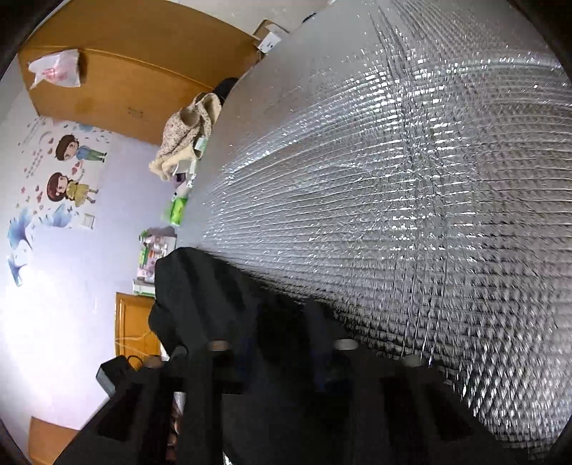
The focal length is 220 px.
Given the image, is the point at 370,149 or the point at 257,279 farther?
the point at 257,279

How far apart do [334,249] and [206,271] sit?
0.15 metres

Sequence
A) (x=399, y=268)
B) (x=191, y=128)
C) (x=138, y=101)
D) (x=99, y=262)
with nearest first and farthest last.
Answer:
(x=399, y=268) < (x=191, y=128) < (x=138, y=101) < (x=99, y=262)

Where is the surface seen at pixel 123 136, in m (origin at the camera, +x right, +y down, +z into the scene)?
(-1.153, -0.782, 1.124)

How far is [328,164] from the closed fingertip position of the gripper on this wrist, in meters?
0.09

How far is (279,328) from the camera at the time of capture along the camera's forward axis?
0.393 feet

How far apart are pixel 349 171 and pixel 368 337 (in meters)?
0.09

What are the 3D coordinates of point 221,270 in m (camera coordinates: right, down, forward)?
(-0.059, 0.024, 0.203)

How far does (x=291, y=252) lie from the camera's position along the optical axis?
147 millimetres

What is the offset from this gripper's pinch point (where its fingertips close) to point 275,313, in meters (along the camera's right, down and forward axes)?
(-0.007, 0.003, -0.003)

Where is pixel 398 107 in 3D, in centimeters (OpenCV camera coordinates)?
(6.7, -8.2, 9.9)

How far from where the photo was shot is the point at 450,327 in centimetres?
6.6

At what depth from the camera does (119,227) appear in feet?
3.89

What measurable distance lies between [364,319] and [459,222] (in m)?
0.06

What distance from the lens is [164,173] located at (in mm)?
927

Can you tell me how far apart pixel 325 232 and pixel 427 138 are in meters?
0.08

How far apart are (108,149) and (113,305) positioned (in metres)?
1.09

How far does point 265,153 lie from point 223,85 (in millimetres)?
677

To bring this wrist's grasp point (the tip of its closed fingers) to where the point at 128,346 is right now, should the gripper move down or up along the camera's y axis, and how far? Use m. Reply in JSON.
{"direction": "down", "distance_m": 0.619}

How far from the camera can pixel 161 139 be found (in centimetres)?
119.2

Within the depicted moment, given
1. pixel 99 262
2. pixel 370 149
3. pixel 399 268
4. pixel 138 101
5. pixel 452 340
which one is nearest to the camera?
pixel 452 340

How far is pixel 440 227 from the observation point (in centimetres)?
7.8

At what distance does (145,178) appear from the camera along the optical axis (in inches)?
50.39

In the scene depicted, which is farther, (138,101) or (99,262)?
(99,262)

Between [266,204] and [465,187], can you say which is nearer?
[465,187]

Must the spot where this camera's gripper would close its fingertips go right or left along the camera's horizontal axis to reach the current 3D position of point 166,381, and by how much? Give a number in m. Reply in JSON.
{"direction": "left", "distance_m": 0.043}

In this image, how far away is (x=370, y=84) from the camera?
0.382ft
